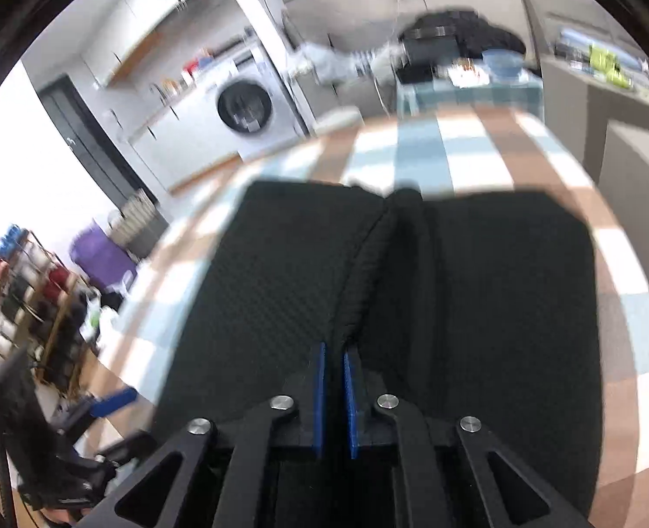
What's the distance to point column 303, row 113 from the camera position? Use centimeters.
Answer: Looks like 166.9 centimetres.
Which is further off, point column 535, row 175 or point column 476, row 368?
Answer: The farther one is point column 535, row 175.
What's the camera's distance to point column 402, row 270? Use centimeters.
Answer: That's 16.8 centimetres.
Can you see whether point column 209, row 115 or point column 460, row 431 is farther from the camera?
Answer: The more distant is point column 209, row 115.
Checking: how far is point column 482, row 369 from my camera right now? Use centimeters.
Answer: It's 12.3 centimetres away.
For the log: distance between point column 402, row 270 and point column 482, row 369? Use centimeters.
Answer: Roughly 8.0 centimetres.
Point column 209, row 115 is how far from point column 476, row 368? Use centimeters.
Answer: Straight line: 240.7 centimetres.
